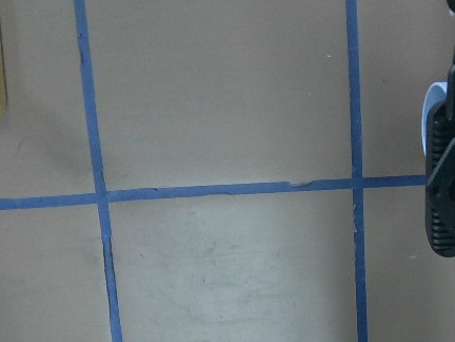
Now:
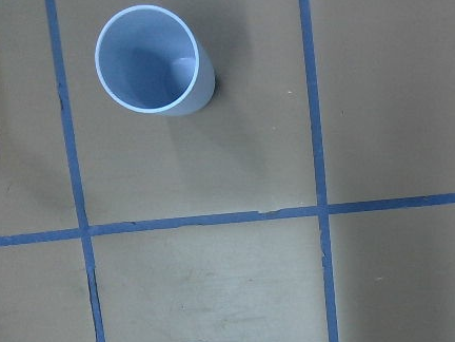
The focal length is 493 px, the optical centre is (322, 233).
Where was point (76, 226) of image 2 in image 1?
[92, 191]
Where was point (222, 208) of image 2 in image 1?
[251, 177]
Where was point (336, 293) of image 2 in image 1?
[367, 271]
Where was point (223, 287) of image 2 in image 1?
[249, 261]
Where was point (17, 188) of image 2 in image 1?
[29, 147]
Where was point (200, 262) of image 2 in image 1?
[225, 233]
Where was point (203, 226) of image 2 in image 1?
[230, 195]
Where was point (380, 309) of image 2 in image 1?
[412, 289]
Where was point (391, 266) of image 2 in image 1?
[425, 244]
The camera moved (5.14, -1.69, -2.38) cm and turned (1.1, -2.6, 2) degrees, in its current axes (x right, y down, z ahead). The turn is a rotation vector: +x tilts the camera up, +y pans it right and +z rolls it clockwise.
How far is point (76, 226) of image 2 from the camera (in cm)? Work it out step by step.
In image 1: (92, 191)
Lens distortion: small
Without the rotation = (92, 191) rotated by (-1.1, 2.6, -2) degrees = (118, 209)
Disparity in x = 118 - 76 = 42 px
Pixels from centre = 118 - 322 = -204 px
Depth = (focal length * move right - pixels from centre * move ahead) / disparity = (493 * 5.14 - (-204) * (-2.38)) / 42 = (2534.02 - 485.52) / 42 = 2048.5 / 42 = 48.8 cm
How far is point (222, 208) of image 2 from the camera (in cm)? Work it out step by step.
In image 1: (251, 177)
Lens distortion: small
Without the rotation = (251, 177) rotated by (-1.1, 2.6, -2) degrees = (272, 189)
Disparity in x = 272 - 222 = 50 px
Pixels from centre = 272 - 322 = -50 px
Depth = (focal length * move right - pixels from centre * move ahead) / disparity = (493 * 5.14 - (-50) * (-2.38)) / 50 = (2534.02 - 119) / 50 = 2415.02 / 50 = 48.3 cm
